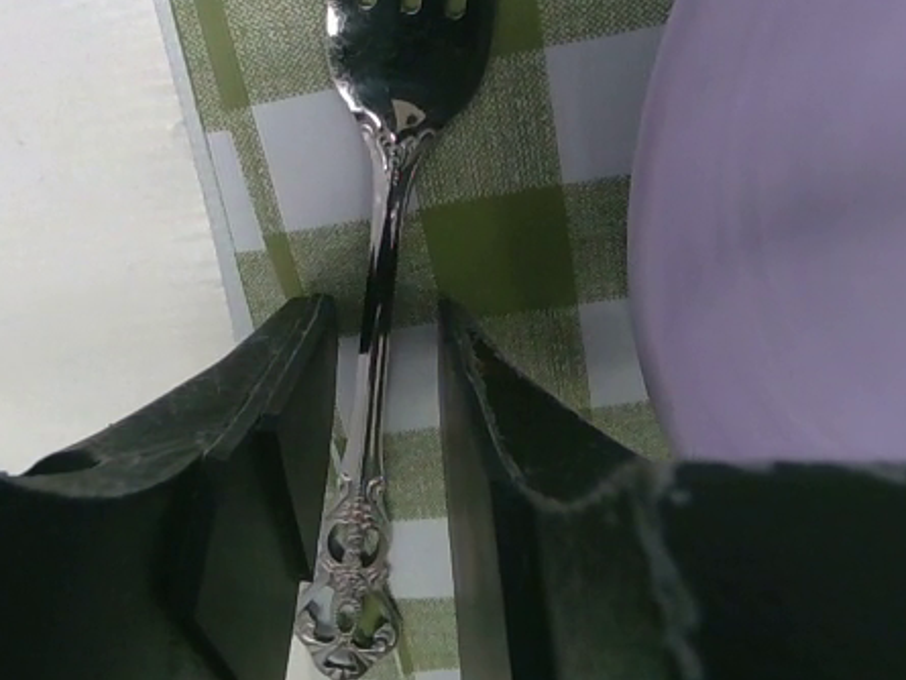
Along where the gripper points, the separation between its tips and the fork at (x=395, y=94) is 1.6 centimeters.
